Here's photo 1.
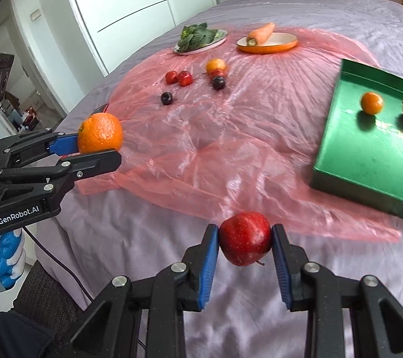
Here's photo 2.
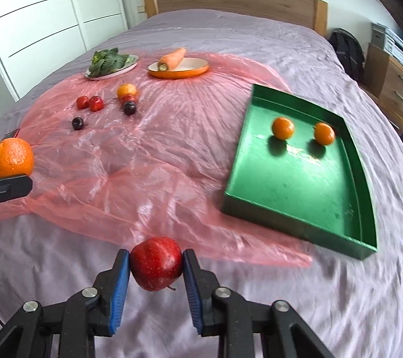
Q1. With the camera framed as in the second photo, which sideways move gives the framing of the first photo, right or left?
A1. Left

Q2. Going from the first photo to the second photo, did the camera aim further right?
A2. Yes

